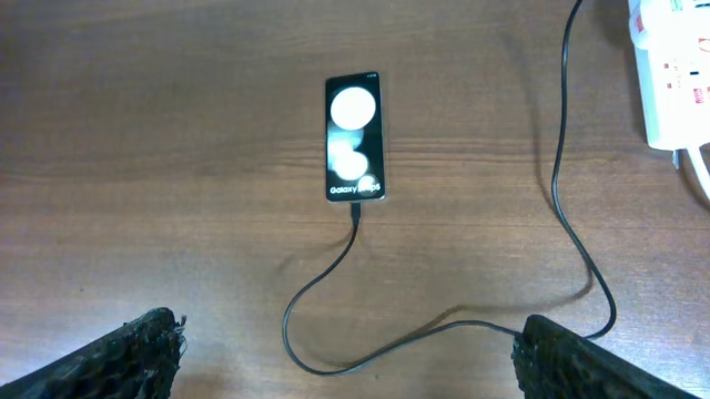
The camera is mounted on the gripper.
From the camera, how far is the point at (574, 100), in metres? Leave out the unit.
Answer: 0.403
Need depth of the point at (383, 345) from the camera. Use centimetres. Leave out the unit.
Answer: 38.6
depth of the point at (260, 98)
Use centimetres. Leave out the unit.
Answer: 49.3
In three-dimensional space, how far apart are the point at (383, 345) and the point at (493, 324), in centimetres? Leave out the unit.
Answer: 11.6
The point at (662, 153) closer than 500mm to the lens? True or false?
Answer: true
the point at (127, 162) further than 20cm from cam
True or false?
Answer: true
